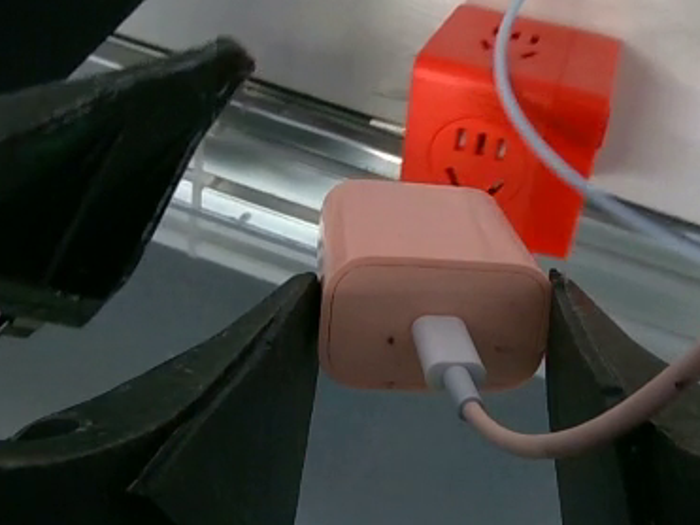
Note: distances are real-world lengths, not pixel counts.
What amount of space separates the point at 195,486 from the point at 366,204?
0.268 feet

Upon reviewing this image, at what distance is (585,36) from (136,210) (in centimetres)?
15.3

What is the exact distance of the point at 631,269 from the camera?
0.291 m

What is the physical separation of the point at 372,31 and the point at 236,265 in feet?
0.471

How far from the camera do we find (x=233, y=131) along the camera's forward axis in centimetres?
32.5

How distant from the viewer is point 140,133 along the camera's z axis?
200 millimetres

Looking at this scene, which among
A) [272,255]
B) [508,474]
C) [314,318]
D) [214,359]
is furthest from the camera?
[508,474]

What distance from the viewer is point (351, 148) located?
30.8cm

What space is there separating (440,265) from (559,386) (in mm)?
29

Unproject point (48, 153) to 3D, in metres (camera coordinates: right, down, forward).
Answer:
(-0.071, -0.026, 0.185)

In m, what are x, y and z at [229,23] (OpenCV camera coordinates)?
(-0.048, -0.095, 0.297)

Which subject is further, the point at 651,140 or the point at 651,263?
the point at 651,263

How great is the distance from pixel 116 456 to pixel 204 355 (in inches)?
1.47

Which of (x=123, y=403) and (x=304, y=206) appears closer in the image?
(x=123, y=403)

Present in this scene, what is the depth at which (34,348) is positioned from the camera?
0.471m

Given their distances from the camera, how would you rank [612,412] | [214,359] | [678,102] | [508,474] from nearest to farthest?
[612,412], [214,359], [678,102], [508,474]

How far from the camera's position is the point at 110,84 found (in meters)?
0.186

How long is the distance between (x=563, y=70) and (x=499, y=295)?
0.358ft

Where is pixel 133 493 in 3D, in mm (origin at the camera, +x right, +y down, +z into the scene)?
(-18, 20, 69)

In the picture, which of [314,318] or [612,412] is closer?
[612,412]

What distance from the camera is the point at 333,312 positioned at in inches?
5.21

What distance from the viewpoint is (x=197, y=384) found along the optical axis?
95 mm

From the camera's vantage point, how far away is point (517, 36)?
9.22 inches
